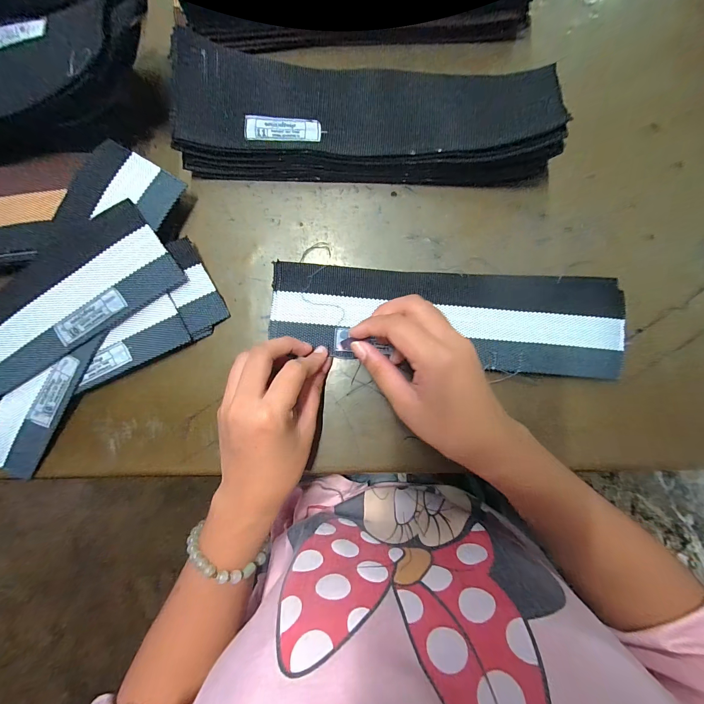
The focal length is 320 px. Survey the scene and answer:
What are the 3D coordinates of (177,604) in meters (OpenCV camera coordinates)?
(-0.133, 0.193, 0.240)

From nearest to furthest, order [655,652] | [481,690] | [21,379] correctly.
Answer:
[481,690]
[655,652]
[21,379]

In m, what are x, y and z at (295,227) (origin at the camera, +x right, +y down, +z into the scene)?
(-0.050, -0.109, 0.277)

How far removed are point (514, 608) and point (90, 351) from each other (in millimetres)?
358

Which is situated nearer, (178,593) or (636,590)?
(636,590)

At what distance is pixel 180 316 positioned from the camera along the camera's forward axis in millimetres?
265

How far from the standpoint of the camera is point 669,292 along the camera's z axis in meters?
0.268

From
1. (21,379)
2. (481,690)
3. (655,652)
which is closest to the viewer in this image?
(481,690)

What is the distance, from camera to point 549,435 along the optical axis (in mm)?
264

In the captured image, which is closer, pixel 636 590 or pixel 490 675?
pixel 490 675

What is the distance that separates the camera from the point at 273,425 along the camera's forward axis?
0.202 meters

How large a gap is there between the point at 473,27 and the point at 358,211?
19.7 cm

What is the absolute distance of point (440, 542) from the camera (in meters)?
0.262

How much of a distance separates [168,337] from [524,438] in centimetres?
28.7

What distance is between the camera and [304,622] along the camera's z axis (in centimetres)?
18.3

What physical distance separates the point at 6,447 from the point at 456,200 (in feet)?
1.441

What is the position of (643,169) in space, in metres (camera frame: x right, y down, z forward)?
(0.255, -0.160, 0.277)

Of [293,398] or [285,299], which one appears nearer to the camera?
[293,398]

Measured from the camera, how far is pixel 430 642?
0.182m

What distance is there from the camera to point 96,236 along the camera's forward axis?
256mm

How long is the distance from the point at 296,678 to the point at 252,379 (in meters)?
0.161

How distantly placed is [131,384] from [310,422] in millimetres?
163

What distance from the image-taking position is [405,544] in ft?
0.863
